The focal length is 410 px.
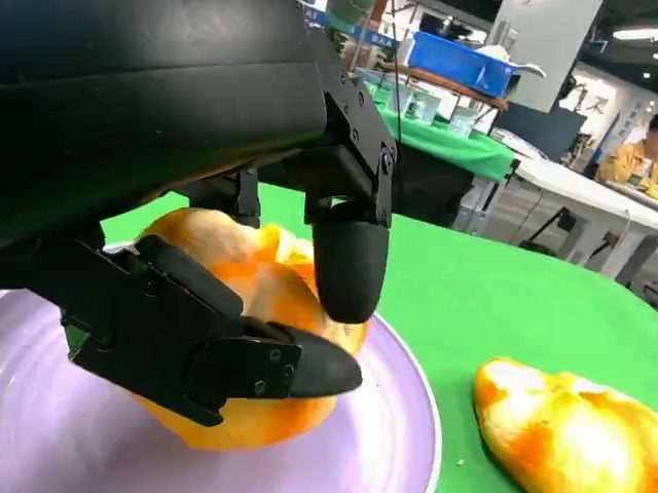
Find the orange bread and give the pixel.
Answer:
(276, 297)

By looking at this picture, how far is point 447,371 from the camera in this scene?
0.258 meters

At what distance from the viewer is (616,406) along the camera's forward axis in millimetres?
203

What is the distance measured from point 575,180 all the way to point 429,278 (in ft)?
3.384

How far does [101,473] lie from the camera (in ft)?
0.456

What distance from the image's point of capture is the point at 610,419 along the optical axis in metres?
0.192

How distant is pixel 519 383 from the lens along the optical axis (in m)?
0.223

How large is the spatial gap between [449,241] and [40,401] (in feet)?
1.409

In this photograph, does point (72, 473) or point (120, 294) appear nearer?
point (120, 294)

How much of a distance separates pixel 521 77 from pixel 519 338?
3.715 ft

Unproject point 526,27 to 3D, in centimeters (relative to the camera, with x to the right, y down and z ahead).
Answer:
(59.0, -68.3, 123.1)

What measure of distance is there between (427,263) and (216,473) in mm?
300

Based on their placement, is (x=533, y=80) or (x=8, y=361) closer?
(x=8, y=361)

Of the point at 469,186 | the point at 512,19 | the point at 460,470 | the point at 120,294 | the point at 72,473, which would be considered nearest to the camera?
the point at 120,294

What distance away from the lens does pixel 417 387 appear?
20.9cm

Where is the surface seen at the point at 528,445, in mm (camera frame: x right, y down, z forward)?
(92, 94, 190)

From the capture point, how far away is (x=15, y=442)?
0.455ft

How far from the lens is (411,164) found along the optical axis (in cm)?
86.8
